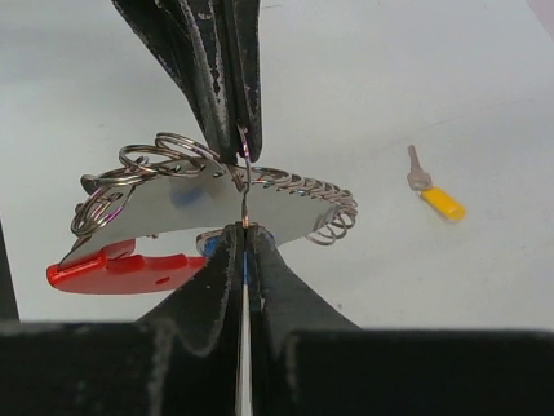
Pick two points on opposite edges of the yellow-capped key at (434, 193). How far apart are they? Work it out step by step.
Actual size ≈ 7.0 cm
Endpoints: (411, 165), (455, 220)
Apparent size = √((455 - 411)² + (220 - 165)²) = 70 px
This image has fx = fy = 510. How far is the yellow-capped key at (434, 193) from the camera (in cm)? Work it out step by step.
Depth = focal length · actual size / apparent size = 510 · 7.0 / 70 = 51.0 cm
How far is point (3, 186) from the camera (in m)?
0.410
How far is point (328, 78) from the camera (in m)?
0.544
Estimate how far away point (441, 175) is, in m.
0.522
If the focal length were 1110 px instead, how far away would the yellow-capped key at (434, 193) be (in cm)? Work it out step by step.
Depth = focal length · actual size / apparent size = 1110 · 7.0 / 70 = 111.0 cm
